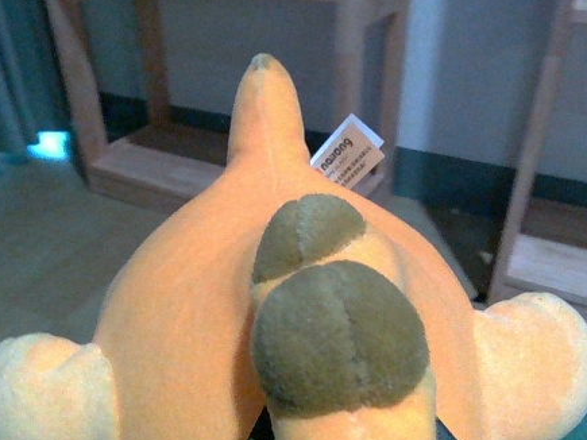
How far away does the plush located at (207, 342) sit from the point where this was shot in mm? 118 millimeters
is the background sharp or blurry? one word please blurry
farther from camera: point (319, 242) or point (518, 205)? Point (518, 205)
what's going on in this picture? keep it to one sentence a rounded soft toy with a paper tag fills the view up close, with a wooden frame and the floor out of focus behind it.
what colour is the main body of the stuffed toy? light orange
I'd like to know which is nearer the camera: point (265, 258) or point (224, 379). Point (265, 258)
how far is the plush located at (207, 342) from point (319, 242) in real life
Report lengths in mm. 55 millimeters
